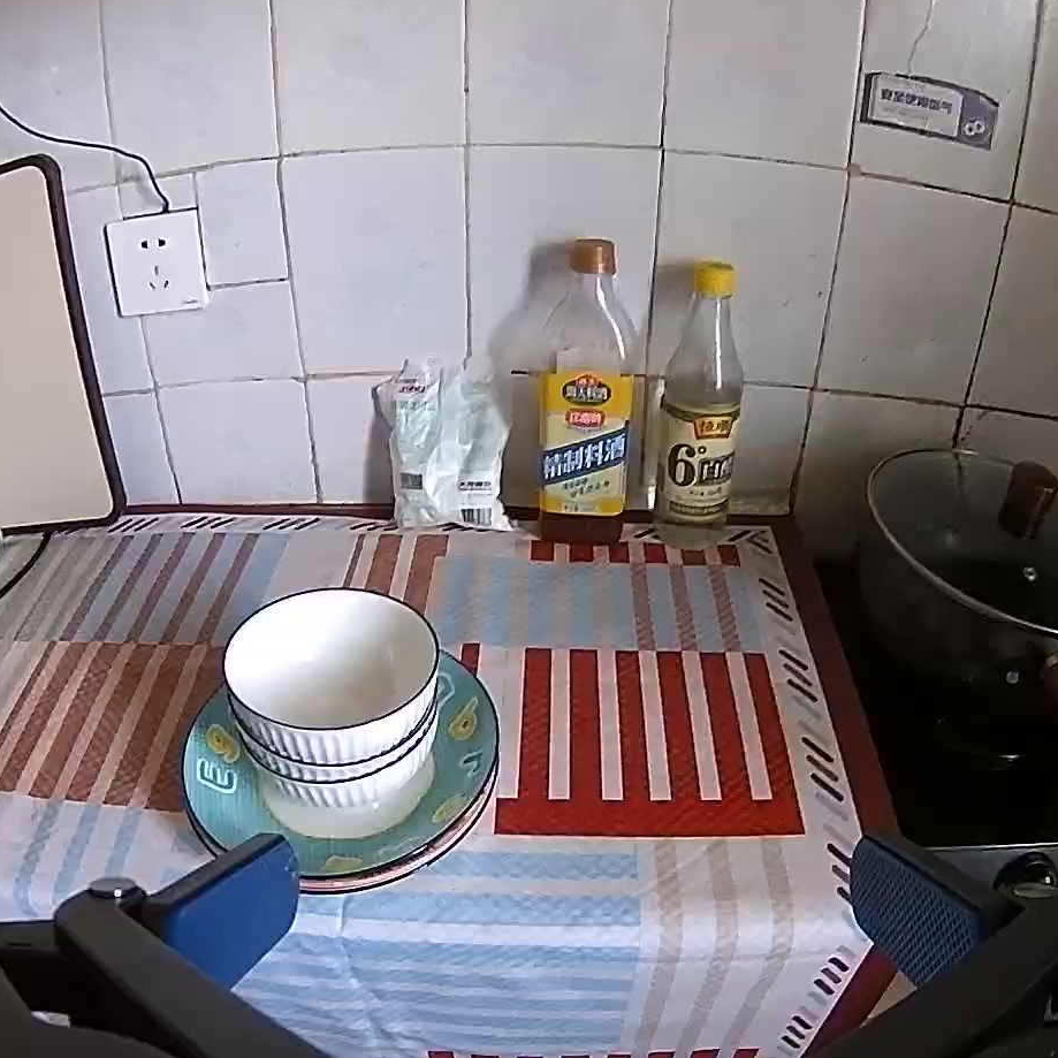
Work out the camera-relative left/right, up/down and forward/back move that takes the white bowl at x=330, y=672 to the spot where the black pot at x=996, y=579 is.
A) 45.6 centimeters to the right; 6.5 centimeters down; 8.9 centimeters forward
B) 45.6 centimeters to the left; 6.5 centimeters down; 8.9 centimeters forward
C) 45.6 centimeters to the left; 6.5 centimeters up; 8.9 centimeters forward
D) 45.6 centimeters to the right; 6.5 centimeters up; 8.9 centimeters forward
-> D
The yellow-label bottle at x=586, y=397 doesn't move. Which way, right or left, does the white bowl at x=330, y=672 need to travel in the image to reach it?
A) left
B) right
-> B
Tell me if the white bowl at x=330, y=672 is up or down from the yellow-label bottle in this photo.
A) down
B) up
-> A
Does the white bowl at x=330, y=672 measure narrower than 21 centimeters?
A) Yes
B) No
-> A
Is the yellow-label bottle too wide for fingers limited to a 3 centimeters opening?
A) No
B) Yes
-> B
